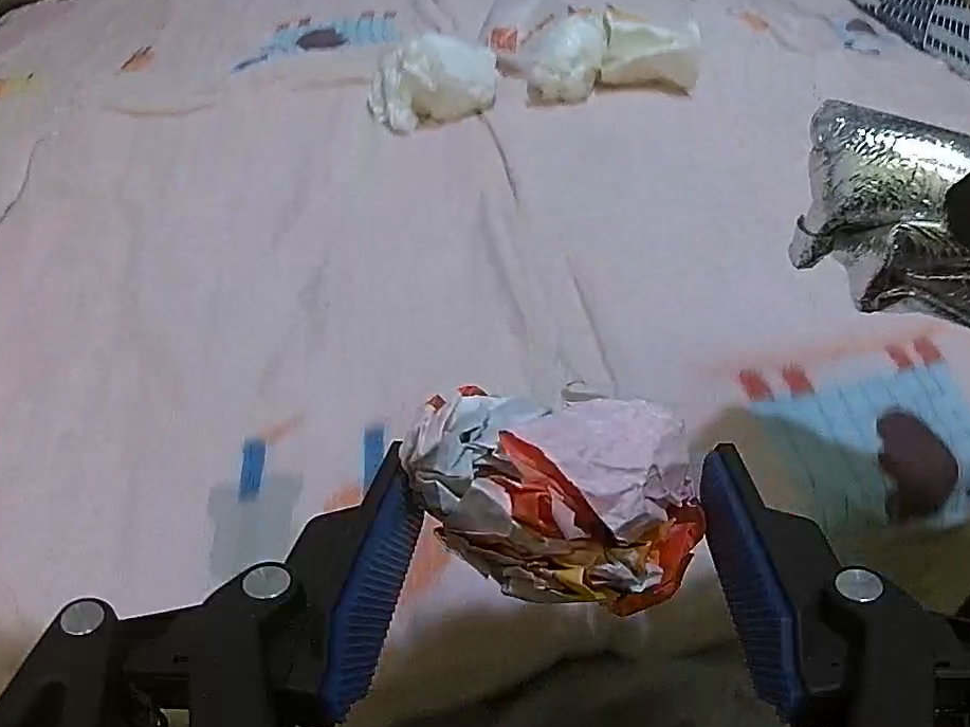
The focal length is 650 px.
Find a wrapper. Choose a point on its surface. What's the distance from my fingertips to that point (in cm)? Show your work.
Where the fingertips would meet: pixel (556, 465), depth ≈ 13.1 cm
Wrapper: pixel (574, 502), depth ≈ 9.5 cm
Ahead = object depth - fingertip depth = 9.5 - 13.1 = -3.6 cm
Right of the fingertips ≈ 0.3 cm
Down from the fingertips ≈ -0.4 cm
Distance = sqrt(ahead^2 + right^2 + down^2) = sqrt((-3.6)^2 + 0.3^2 + (-0.4)^2) = 3.6 cm
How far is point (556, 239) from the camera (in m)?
0.309
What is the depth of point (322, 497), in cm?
19.6
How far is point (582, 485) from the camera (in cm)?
9.5
